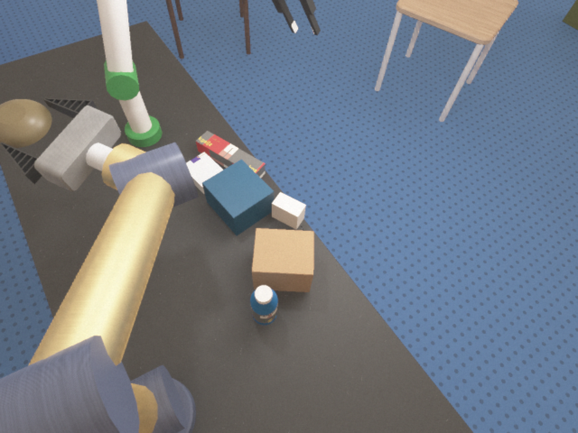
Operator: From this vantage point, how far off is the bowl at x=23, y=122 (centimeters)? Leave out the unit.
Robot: 61.1
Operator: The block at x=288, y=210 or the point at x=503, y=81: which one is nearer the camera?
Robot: block at x=288, y=210
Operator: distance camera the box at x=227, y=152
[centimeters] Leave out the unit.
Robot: 90.5
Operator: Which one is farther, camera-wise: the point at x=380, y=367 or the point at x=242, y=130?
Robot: point at x=242, y=130
